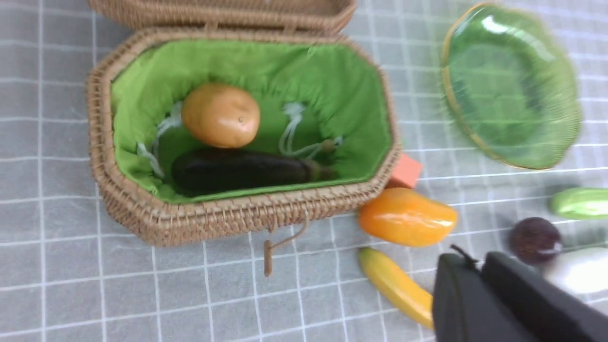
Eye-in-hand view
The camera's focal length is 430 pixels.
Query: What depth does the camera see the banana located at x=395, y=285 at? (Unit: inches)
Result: Approx. 18.8 inches.
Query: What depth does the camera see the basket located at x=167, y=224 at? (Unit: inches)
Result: Approx. 13.0 inches.
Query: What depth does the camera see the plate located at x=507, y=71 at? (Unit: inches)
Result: Approx. 25.7 inches.
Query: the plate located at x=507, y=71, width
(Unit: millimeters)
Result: Approx. 240 millimeters.
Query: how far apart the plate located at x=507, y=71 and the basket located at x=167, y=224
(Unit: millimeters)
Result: Approx. 559 millimeters.
